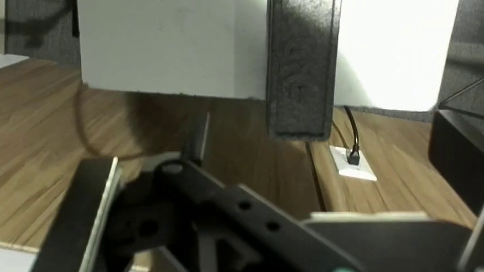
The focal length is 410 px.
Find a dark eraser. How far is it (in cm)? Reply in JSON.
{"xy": [303, 3], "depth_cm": 31.0}
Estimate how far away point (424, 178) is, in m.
0.950
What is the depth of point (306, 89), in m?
0.323
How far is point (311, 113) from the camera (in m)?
0.327
